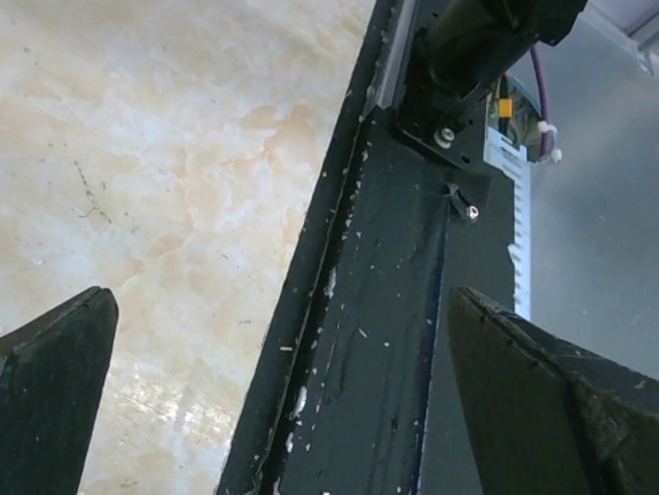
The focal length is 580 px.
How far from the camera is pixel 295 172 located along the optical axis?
12.26 inches

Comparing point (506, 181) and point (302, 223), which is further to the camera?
point (506, 181)

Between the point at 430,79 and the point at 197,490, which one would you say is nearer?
the point at 197,490

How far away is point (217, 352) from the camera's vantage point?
0.785ft

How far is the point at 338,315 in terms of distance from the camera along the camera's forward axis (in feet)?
0.919

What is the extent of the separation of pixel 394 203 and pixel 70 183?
17.9 cm

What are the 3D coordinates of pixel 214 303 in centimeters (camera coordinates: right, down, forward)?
(-5.0, 2.4, 24.9)

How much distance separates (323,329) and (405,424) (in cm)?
5.6

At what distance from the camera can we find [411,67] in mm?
403

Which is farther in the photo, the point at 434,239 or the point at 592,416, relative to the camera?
the point at 434,239

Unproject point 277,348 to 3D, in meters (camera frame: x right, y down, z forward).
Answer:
(-0.024, 0.045, 0.259)

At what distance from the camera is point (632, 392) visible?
87 mm

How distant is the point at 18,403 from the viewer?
93mm

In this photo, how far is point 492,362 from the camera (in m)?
0.122

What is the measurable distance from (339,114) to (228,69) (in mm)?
76

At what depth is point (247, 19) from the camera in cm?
35.0

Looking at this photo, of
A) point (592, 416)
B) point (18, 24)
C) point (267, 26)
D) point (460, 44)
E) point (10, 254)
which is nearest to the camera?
point (592, 416)

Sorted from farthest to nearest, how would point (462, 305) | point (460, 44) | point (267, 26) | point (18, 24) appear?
point (460, 44) → point (267, 26) → point (18, 24) → point (462, 305)

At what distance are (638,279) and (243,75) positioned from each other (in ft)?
1.055

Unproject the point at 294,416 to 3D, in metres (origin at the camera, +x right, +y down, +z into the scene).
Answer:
(-0.015, 0.070, 0.243)

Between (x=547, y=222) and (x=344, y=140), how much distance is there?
16.3 cm

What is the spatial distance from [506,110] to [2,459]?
0.443 meters

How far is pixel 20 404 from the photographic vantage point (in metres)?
0.094
